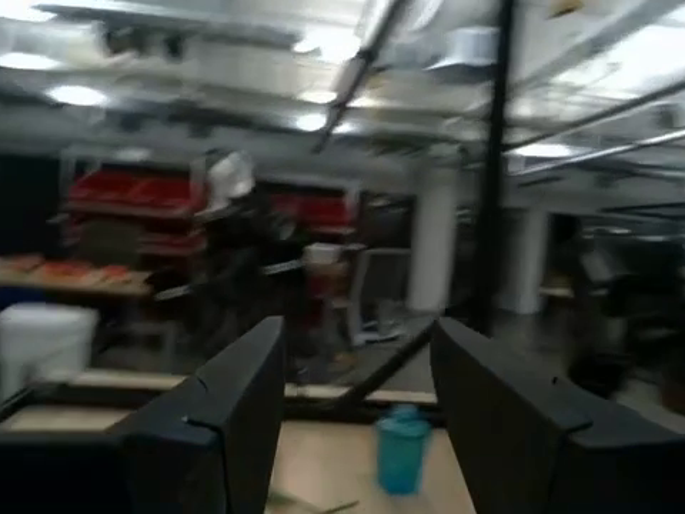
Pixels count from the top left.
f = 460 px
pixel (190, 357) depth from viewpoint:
3.37 meters
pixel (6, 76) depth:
4.07 meters
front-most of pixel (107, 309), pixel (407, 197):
pixel (107, 309)
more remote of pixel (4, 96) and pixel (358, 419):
pixel (4, 96)
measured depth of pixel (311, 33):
3.70 meters
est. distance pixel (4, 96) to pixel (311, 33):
2.88 meters
